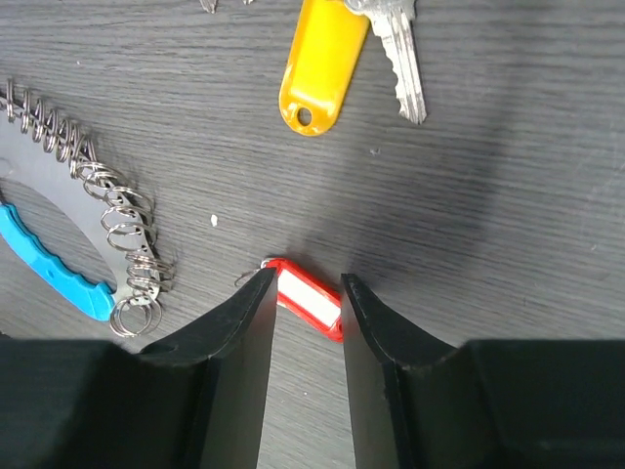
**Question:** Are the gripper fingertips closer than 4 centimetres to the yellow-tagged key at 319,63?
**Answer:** no

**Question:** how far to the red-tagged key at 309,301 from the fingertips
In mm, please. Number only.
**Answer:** 13

